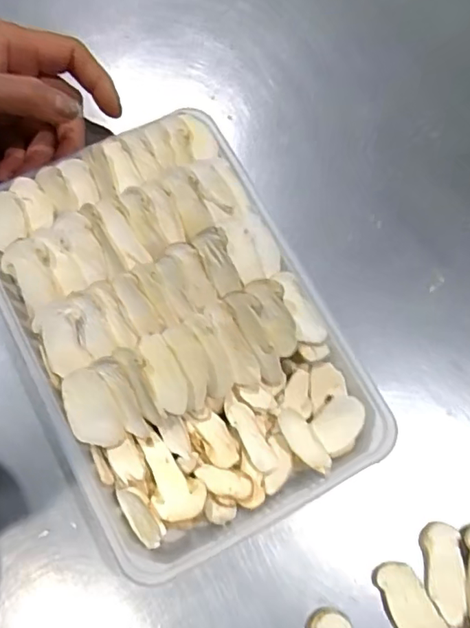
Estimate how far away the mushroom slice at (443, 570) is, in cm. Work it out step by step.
Edges: (438, 522), (453, 627)
Physical size ≈ 5.8 cm
Size in the image = √((453 − 438)² + (627 − 522)²) = 106 px
Focal length ≈ 530 px
Distance = focal length × physical size ÷ size in the image = 530 × 5.8 ÷ 106 = 29.0 cm
